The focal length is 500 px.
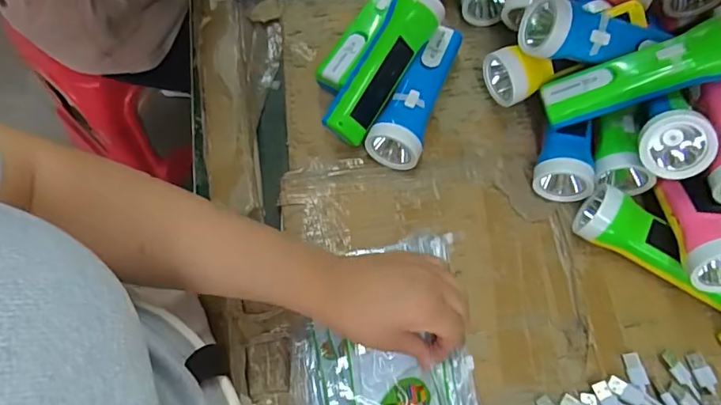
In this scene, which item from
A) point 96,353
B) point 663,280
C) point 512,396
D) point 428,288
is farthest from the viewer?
point 663,280

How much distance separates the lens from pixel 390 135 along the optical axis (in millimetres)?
465

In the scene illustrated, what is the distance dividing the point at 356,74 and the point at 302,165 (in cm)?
10.4

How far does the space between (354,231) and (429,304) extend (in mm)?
138

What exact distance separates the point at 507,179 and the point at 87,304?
41.2 cm

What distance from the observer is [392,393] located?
0.416 metres

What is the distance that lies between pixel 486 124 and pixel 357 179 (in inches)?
5.84

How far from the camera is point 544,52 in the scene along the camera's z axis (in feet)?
1.447

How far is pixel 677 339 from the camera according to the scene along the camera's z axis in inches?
17.63

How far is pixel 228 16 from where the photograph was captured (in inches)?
22.07

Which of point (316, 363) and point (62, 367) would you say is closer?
point (62, 367)

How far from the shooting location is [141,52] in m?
0.709

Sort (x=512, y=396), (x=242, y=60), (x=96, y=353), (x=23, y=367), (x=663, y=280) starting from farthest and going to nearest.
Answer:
(x=242, y=60) → (x=663, y=280) → (x=512, y=396) → (x=96, y=353) → (x=23, y=367)

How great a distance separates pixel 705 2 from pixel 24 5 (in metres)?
0.793

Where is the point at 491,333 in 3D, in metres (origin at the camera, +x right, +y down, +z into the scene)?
(0.115, 0.115, 0.445)

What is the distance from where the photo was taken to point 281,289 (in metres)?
0.352

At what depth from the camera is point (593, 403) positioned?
1.367 ft

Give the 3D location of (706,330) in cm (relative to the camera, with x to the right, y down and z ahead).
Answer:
(31.0, 11.5, 45.2)

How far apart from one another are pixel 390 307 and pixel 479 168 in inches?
8.07

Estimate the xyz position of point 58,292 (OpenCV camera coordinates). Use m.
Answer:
(-0.101, 0.030, 0.168)

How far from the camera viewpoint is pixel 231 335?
0.414 metres

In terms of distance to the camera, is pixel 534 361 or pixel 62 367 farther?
pixel 534 361

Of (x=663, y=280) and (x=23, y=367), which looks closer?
(x=23, y=367)
